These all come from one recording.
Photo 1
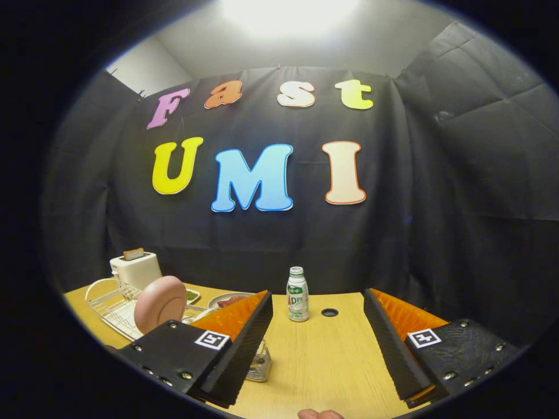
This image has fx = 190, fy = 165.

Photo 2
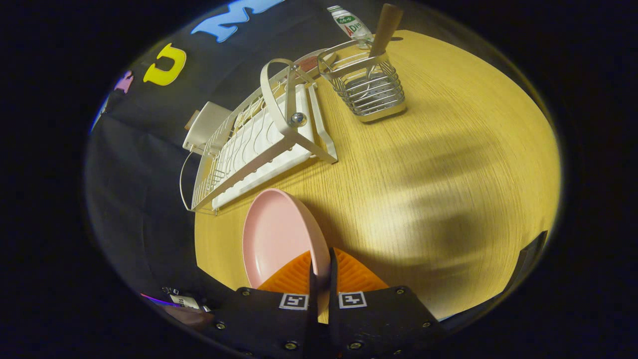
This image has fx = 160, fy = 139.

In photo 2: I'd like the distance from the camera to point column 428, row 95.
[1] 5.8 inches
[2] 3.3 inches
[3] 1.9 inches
[1]

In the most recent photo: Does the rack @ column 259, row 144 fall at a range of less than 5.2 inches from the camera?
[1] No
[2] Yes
[1]

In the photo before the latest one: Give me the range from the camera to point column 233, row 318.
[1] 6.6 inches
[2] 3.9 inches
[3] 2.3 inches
[2]

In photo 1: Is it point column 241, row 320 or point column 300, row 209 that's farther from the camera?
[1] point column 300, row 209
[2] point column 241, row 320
[1]

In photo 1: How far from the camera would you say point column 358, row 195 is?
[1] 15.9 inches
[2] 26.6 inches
[2]

